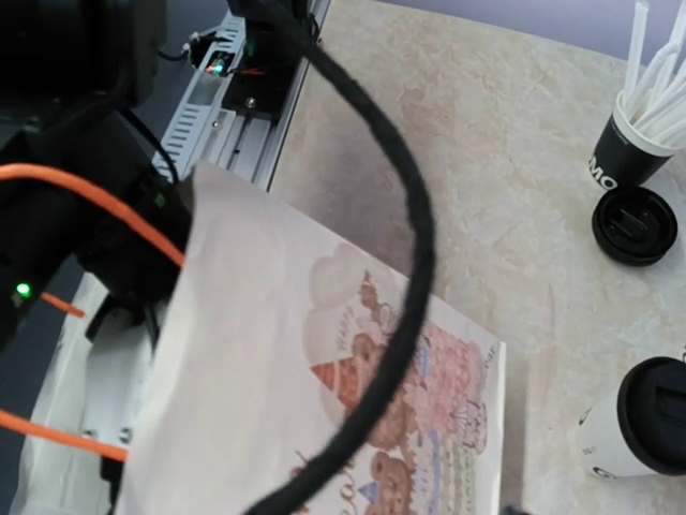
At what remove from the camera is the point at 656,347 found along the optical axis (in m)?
0.502

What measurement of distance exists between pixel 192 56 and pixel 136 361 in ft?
1.665

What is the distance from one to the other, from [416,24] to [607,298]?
445mm

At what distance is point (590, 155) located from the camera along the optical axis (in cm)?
62.3

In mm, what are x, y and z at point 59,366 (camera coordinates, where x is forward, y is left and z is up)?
(433, 238, -93)

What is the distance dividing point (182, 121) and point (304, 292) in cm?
40.5

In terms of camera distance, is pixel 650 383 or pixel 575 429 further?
pixel 575 429

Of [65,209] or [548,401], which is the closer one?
[65,209]

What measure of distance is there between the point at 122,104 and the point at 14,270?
74 millimetres

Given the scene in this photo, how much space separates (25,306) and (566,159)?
60.0cm

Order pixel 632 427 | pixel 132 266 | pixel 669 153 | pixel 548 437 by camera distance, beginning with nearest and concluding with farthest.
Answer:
pixel 132 266, pixel 632 427, pixel 548 437, pixel 669 153

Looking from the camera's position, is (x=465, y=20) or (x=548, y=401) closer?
(x=548, y=401)

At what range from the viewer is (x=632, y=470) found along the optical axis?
370 mm

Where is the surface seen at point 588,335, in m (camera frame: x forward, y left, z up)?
(0.503, -0.245, -0.075)

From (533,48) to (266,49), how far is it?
37.5cm

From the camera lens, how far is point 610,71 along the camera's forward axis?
0.712m

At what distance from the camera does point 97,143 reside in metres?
0.209

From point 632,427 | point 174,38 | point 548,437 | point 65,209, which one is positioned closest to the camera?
point 65,209

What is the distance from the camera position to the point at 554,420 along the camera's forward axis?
18.08 inches

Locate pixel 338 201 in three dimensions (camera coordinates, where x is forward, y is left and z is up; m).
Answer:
(0.556, 0.000, 0.058)

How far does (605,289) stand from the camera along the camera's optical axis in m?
0.531

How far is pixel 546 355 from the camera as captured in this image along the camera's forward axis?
19.28 inches

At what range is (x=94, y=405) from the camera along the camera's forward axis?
0.767 feet
